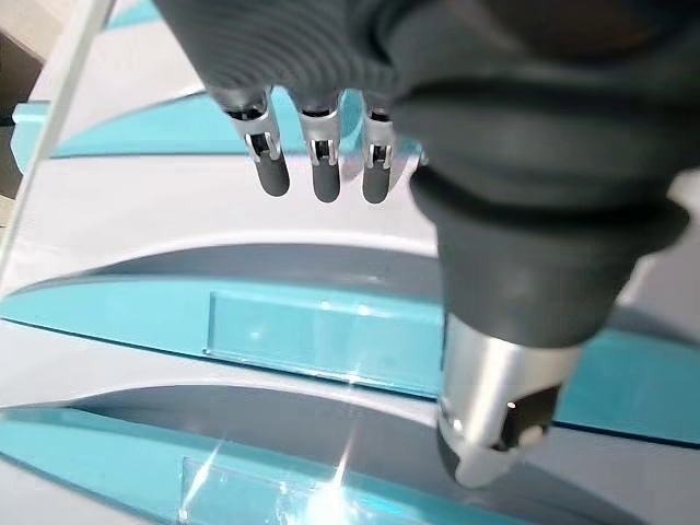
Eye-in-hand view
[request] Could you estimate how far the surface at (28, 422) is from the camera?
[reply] Looks like 13.7 cm.
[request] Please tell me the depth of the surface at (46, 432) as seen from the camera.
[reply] Maybe 13.3 cm.
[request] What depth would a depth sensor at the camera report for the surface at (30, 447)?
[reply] I'd estimate 13.4 cm.
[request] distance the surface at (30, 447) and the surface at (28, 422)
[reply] My estimate is 1.0 cm.
